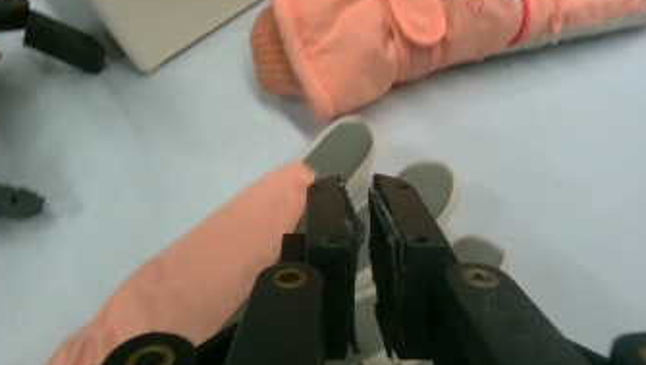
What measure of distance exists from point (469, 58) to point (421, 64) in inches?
0.99

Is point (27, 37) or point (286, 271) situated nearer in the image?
point (286, 271)

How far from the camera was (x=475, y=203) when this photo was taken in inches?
7.12

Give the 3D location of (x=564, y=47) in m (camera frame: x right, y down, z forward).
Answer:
(0.122, -0.068, 0.212)

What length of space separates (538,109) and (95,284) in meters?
0.221

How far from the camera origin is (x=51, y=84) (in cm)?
25.0

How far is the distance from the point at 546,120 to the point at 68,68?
270 millimetres

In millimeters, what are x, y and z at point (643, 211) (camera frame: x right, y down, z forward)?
(130, 12, 169)

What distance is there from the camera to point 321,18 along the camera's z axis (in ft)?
0.606

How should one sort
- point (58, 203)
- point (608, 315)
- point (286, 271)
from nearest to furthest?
point (286, 271) → point (608, 315) → point (58, 203)

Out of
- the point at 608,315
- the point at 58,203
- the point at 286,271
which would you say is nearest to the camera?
the point at 286,271

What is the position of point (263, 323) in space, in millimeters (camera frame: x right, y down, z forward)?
(-9, 20, 60)

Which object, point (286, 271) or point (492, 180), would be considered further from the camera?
point (492, 180)

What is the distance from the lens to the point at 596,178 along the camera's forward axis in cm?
17.8

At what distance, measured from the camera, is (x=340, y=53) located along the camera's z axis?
0.606 ft

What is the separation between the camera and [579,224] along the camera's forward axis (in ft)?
0.558

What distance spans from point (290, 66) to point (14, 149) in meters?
0.165

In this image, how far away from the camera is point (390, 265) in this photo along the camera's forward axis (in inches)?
3.18

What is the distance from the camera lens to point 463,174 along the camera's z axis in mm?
188

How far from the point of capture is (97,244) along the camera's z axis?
0.648ft

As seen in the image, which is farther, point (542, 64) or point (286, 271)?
point (542, 64)

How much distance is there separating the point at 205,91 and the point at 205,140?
32 mm

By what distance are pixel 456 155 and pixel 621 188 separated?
2.68 inches
